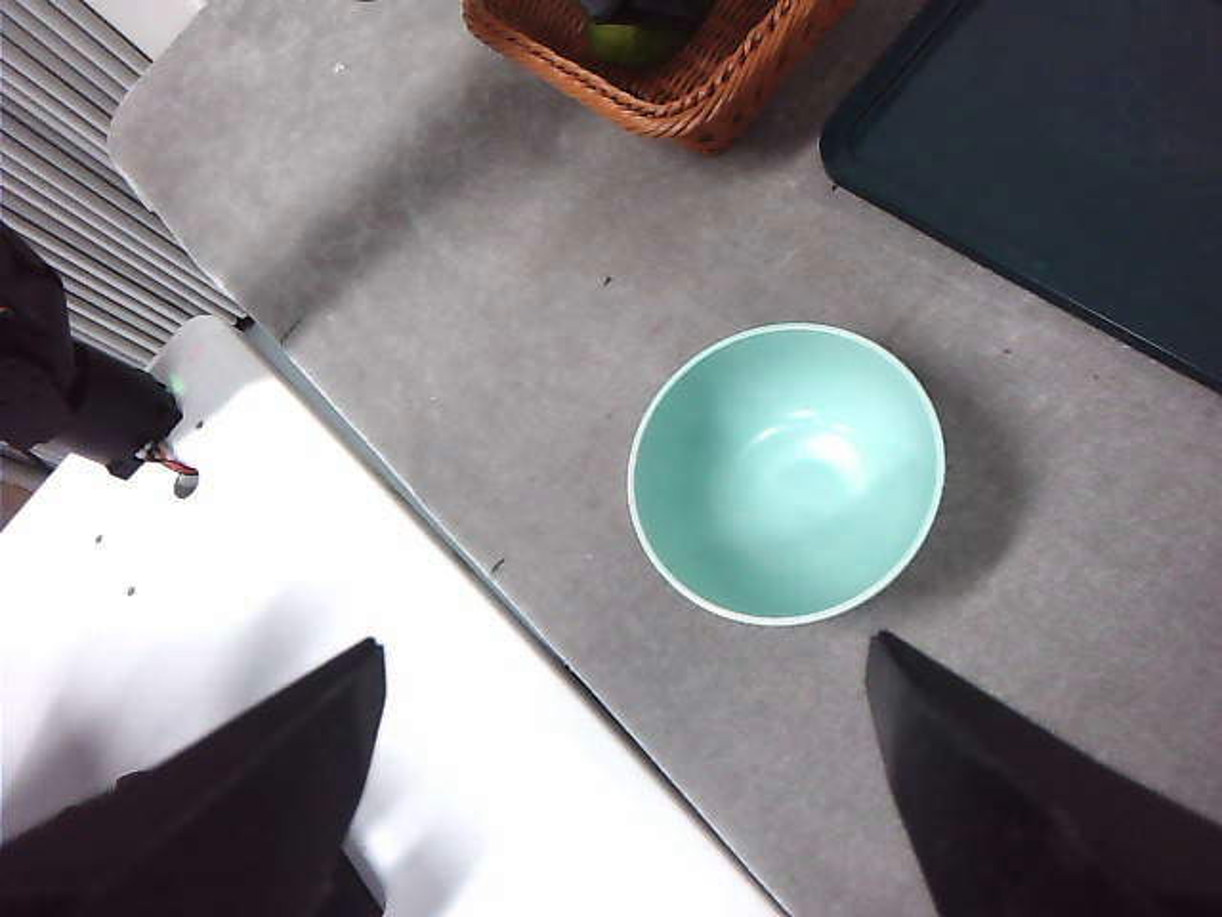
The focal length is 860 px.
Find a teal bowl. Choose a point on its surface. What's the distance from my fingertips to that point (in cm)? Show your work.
Where the fingertips would meet: pixel (632, 662), depth: about 12.3 cm
Teal bowl: pixel (787, 474), depth: about 37.4 cm
Ahead = object depth - fingertip depth = 37.4 - 12.3 = 25.1 cm
Right of the fingertips: about 6.9 cm
Down from the fingertips: about -2.2 cm
Distance = sqrt(ahead^2 + right^2 + down^2) = sqrt(25.1^2 + 6.9^2 + (-2.2)^2) = 26.1 cm
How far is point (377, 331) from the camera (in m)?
0.504
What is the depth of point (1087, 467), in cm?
33.5
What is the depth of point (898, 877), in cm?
31.4
